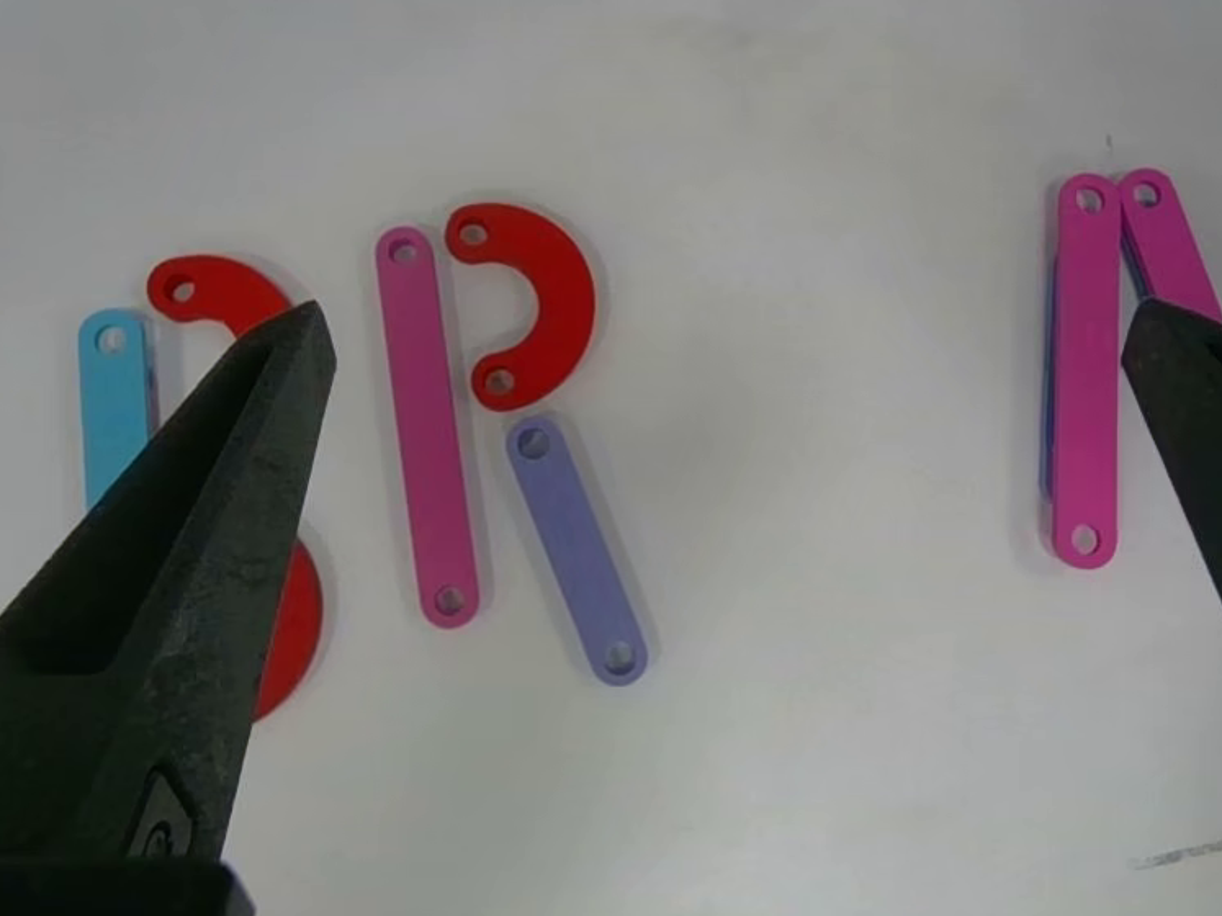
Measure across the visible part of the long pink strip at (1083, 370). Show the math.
Actual span ≈ 13.0 cm
Edges: (1082, 566), (1086, 174)
Apparent span = sqrt((1086 - 1082)^2 + (566 - 174)^2) = 392 px
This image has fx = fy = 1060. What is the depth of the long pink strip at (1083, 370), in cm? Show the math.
Depth = focal length * actual span / apparent span = 1060 * 13.0 / 392 = 35.2 cm
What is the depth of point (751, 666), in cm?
32.6
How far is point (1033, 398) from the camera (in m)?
0.347
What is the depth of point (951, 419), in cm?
34.5
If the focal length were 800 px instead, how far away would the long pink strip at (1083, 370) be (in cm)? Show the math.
Depth = focal length * actual span / apparent span = 800 * 13.0 / 392 = 26.5 cm
